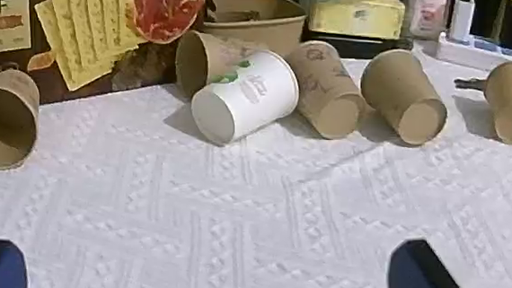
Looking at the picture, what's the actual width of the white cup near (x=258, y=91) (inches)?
Probably around 2.4 inches.

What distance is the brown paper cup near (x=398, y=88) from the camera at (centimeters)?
About 51.9 centimeters.

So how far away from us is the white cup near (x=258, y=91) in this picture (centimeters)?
Looks like 50.0 centimeters.

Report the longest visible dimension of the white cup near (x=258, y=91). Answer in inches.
Probably 4.1 inches.

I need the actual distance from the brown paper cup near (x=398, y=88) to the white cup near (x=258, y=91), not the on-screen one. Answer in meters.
That's roughly 0.142 meters.

